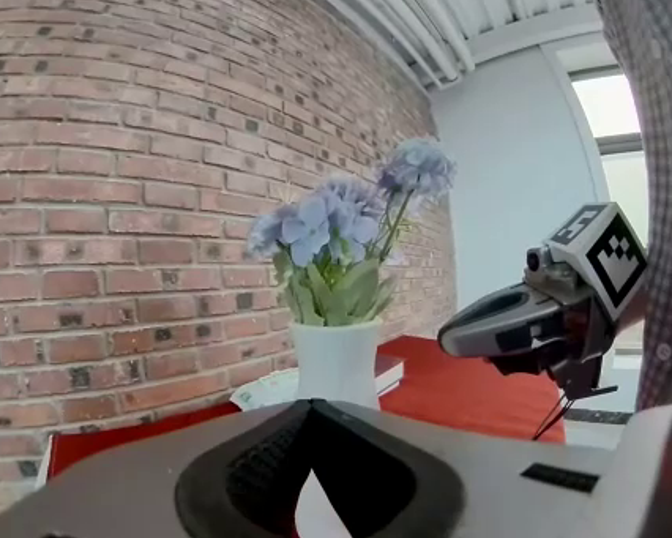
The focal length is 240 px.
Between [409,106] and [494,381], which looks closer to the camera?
[494,381]

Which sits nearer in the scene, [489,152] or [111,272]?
[111,272]

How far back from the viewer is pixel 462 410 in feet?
1.35

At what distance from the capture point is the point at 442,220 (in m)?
1.60

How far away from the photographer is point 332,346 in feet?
0.53

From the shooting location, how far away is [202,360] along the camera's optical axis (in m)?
0.44

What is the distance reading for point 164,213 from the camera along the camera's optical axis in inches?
16.01

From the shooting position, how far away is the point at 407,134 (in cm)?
132.0

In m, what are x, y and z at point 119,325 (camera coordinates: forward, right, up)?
(0.326, -0.397, -0.100)

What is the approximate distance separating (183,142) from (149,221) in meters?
0.20

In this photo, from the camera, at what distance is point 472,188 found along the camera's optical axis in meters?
1.69

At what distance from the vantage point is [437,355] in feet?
2.51

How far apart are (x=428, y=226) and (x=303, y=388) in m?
1.38

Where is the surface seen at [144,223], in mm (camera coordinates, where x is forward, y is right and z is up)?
(375, -368, 97)

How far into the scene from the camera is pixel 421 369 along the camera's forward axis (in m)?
0.65

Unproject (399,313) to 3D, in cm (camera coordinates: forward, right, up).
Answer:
(105.8, 29.0, -19.6)

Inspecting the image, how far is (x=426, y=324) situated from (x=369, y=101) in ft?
3.87

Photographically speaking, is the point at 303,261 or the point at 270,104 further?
the point at 270,104

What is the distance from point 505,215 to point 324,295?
1.90 metres

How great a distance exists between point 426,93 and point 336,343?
2.40m

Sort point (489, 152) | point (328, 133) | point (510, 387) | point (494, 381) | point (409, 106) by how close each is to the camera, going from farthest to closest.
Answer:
1. point (489, 152)
2. point (409, 106)
3. point (328, 133)
4. point (494, 381)
5. point (510, 387)

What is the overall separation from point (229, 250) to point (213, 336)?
0.20 meters

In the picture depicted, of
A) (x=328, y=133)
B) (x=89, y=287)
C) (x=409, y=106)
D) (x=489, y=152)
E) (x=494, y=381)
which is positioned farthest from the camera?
(x=489, y=152)
